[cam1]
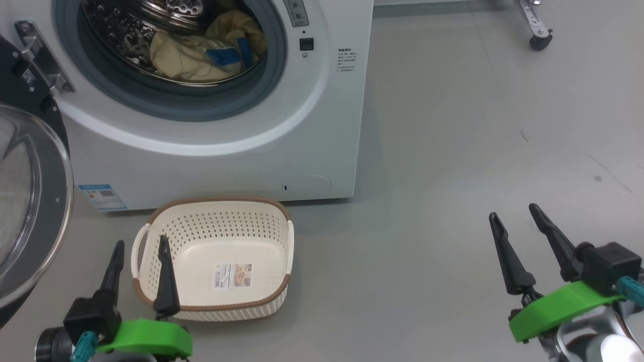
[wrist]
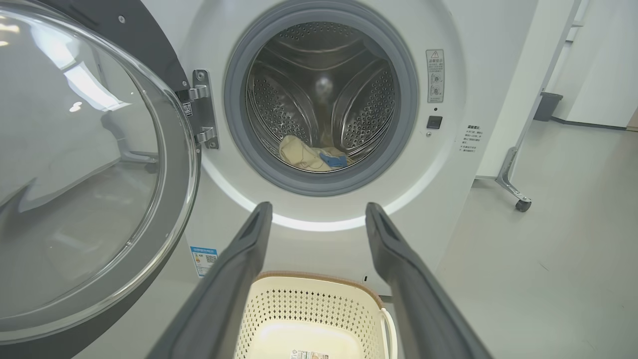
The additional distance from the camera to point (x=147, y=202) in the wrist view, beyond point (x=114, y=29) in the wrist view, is 7.6 cm.
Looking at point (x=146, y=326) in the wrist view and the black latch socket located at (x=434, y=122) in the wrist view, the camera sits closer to the black latch socket located at (x=434, y=122) in the wrist view.
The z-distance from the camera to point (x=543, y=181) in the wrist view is 130.7 cm.
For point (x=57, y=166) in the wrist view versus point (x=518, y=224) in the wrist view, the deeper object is point (x=518, y=224) in the wrist view.
